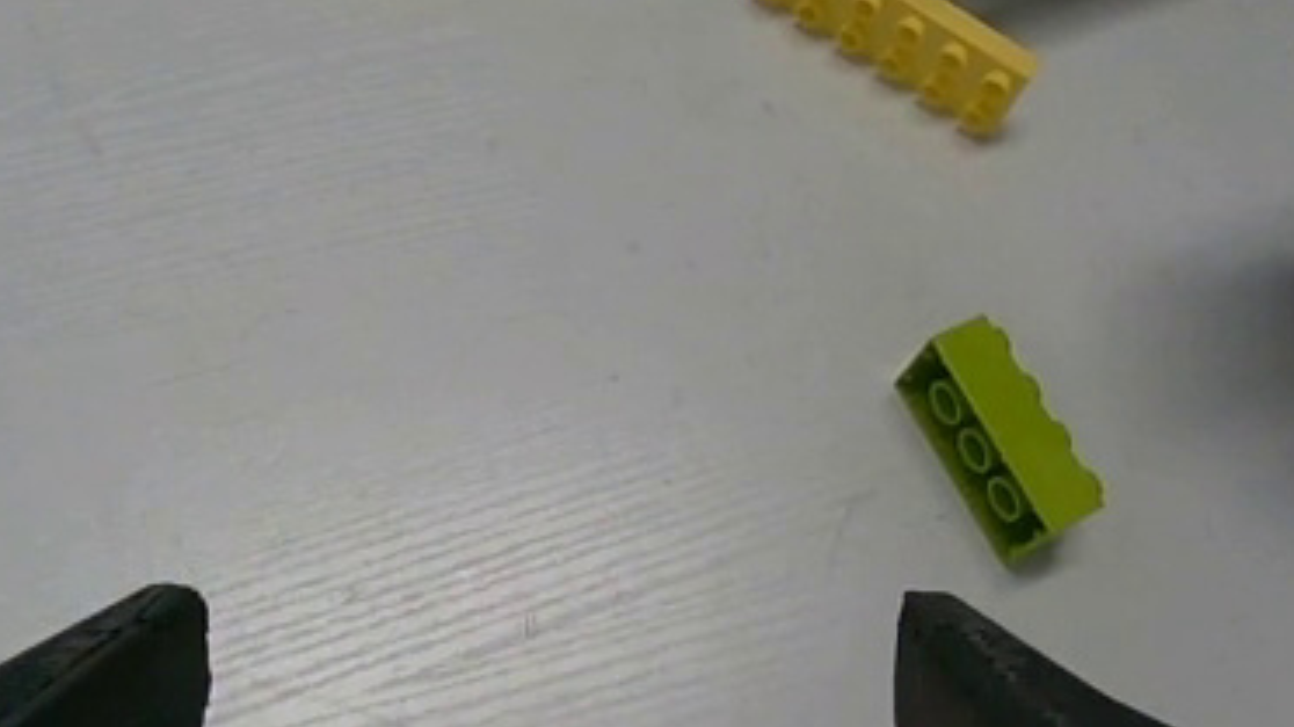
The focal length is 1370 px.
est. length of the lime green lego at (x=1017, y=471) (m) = 0.06
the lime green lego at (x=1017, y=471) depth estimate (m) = 0.37
